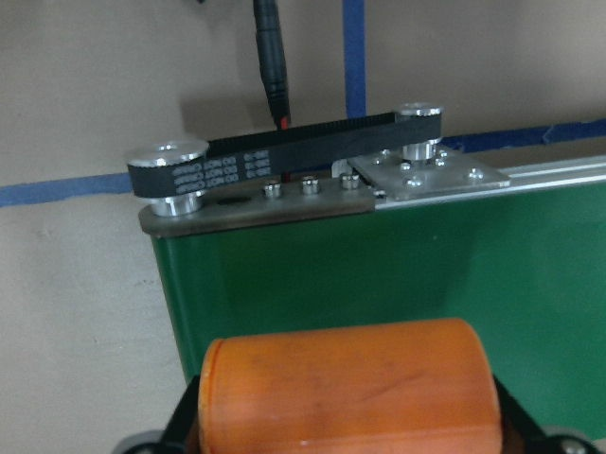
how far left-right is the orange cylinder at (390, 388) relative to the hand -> right by 1.1cm
